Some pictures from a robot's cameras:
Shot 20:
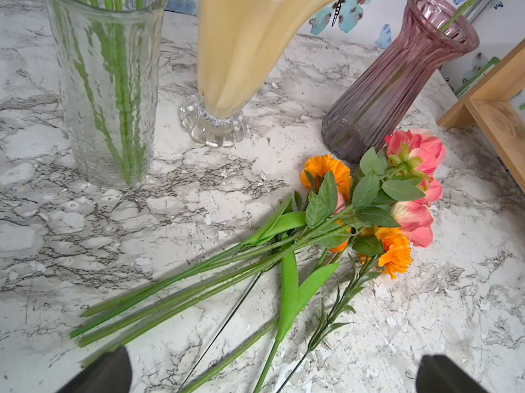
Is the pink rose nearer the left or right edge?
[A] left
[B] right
[B]
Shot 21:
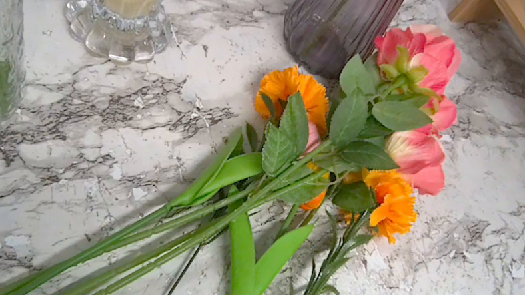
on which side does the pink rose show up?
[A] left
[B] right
[B]
